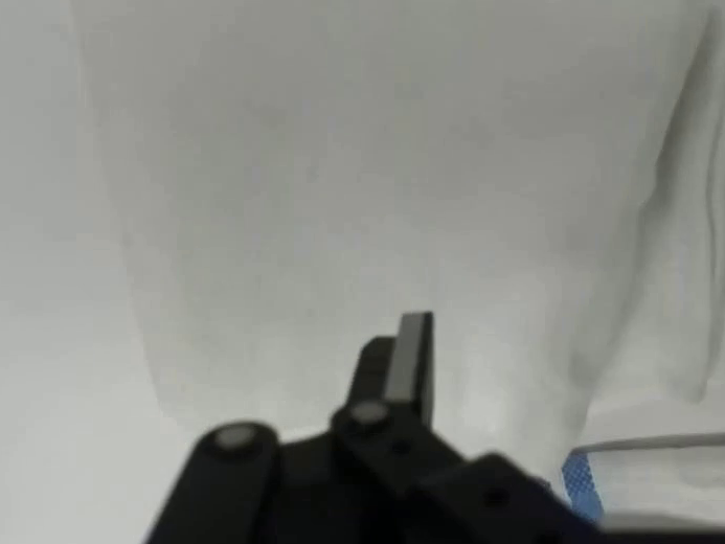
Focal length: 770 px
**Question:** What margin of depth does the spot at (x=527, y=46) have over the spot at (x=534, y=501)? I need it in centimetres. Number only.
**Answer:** 10.9

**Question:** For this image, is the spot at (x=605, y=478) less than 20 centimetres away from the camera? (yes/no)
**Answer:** no

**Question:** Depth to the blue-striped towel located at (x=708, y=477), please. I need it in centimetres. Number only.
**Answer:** 24.7

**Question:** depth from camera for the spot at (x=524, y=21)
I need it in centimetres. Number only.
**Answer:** 19.6

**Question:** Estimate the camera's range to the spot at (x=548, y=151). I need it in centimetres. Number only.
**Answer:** 21.2

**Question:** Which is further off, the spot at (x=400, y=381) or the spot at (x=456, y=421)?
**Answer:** spot at (x=456, y=421)

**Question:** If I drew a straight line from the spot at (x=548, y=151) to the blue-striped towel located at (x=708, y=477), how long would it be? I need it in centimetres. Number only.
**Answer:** 12.7

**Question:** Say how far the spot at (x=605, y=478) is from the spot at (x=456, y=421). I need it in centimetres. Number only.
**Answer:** 5.6

